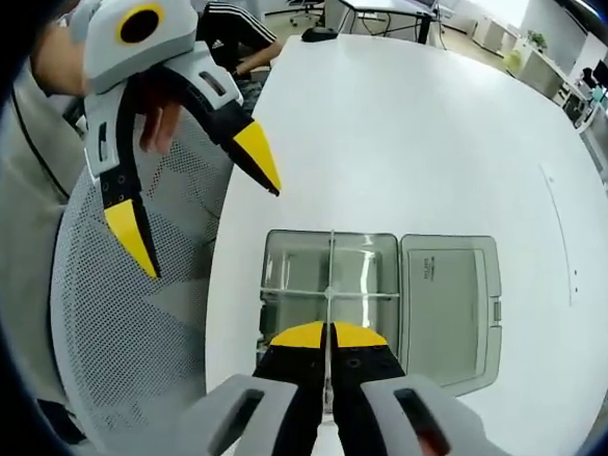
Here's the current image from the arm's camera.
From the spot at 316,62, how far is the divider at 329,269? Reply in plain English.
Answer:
~17.1 in
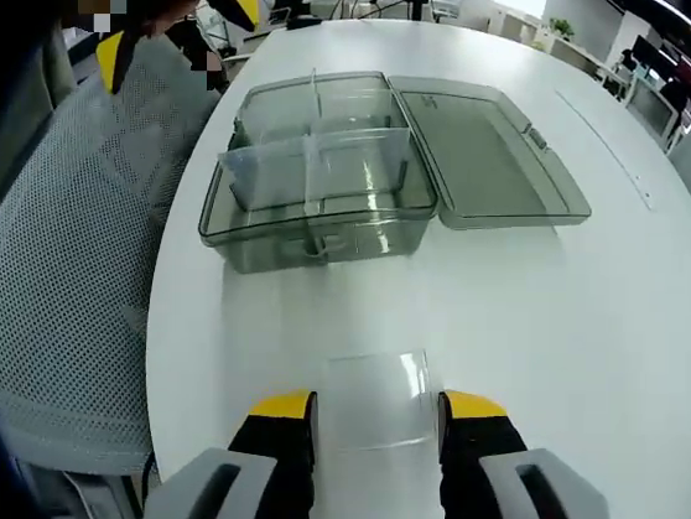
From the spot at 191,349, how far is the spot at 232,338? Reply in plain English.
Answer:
~1.2 in
